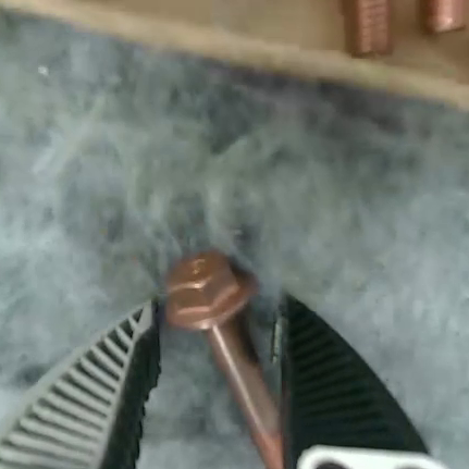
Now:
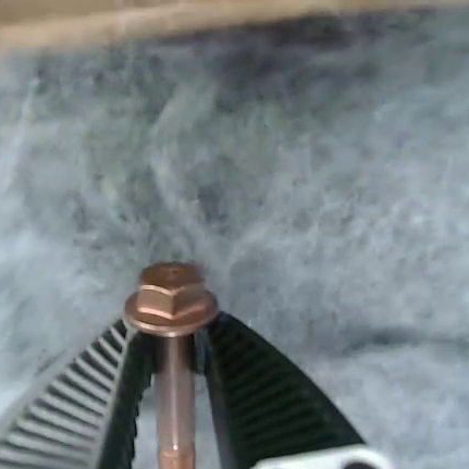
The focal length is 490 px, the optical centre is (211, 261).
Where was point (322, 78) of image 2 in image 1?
[375, 157]
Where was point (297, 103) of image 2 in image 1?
[348, 173]
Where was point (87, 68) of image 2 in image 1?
[166, 81]
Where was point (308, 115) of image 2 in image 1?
[355, 186]
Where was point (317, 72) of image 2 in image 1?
[373, 150]
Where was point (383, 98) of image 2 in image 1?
[421, 189]
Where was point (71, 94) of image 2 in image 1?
[144, 103]
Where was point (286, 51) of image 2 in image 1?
[352, 124]
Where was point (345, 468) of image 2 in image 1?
on the gripper
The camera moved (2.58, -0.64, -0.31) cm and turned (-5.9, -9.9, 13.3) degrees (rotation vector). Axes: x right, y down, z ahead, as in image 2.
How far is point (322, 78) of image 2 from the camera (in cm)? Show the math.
Match in image 1: (375, 157)
Lens distortion: small
With the camera's turn undone = (375, 157) rotated by (5.9, 9.9, -13.3) degrees = (444, 44)
Shift in x = 444 - 322 = 122 px
Pixels from centre = 444 - 211 = 233 px
Depth = (focal length * move right - pixels from centre * move ahead) / shift = (490 * 2.58 - 233 * (-0.31)) / 122 = (1264.2 - (-72.23)) / 122 = 1336.43 / 122 = 11.0 cm
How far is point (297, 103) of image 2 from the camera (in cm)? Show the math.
Match in image 1: (348, 173)
Lens distortion: small
With the camera's turn undone = (348, 173) rotated by (5.9, 9.9, -13.3) degrees = (417, 70)
Shift in x = 417 - 297 = 120 px
Pixels from centre = 417 - 211 = 206 px
Depth = (focal length * move right - pixels from centre * move ahead) / shift = (490 * 2.58 - 206 * (-0.31)) / 120 = (1264.2 - (-63.86)) / 120 = 1328.06 / 120 = 11.1 cm
